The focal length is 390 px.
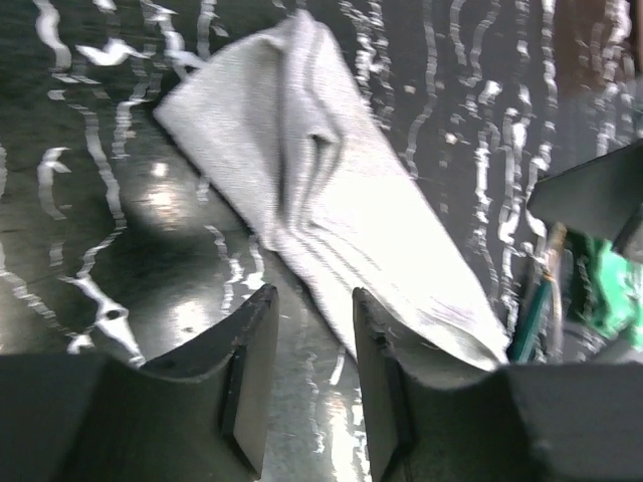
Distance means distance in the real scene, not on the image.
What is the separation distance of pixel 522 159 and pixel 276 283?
0.758 ft

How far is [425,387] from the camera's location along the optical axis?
4.6cm

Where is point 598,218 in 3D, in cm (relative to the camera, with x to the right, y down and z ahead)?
(11.0, -1.1, 15.5)

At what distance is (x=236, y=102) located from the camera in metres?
0.16

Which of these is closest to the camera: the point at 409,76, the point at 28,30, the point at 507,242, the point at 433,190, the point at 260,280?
the point at 28,30

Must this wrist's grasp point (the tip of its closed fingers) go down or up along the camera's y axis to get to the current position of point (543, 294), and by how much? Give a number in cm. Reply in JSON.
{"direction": "down", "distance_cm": 2.5}

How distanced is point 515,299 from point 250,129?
28.3cm

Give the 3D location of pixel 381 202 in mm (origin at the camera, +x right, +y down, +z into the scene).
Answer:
(31, -23, 212)

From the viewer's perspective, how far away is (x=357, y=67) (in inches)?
8.50

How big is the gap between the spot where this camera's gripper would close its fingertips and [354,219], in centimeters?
6.3

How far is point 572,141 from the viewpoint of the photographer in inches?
13.83

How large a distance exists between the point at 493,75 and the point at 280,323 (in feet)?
0.75

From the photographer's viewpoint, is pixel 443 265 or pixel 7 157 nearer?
pixel 7 157

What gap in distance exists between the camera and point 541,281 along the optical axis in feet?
1.16

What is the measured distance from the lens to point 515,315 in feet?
1.13

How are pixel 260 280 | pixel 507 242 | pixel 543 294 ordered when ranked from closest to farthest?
1. pixel 260 280
2. pixel 507 242
3. pixel 543 294

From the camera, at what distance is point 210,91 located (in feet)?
0.50

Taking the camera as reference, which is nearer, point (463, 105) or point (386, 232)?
point (386, 232)

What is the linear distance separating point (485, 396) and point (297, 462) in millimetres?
233

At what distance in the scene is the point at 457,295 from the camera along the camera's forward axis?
0.24 meters

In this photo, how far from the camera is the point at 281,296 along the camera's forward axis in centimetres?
21.2

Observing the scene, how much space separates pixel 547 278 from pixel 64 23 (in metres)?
0.37

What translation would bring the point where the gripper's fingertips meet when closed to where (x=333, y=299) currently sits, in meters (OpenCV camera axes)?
(0.007, 0.011, 0.068)

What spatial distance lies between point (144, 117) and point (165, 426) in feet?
0.49

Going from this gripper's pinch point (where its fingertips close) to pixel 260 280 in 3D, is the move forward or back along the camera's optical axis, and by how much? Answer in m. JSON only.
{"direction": "forward", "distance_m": 0.055}

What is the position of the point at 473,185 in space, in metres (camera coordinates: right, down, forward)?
(0.110, -0.043, 0.285)

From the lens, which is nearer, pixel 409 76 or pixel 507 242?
pixel 409 76
